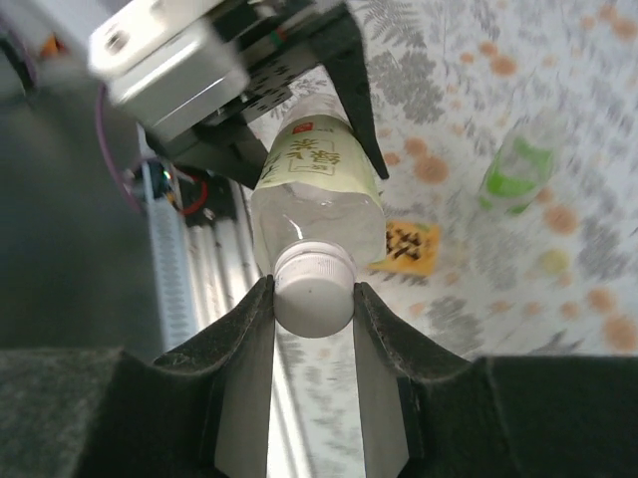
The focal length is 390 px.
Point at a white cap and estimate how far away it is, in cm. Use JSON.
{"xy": [313, 309], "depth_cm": 11.1}
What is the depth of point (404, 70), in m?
0.607
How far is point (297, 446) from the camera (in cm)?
6.8
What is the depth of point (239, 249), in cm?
51.4
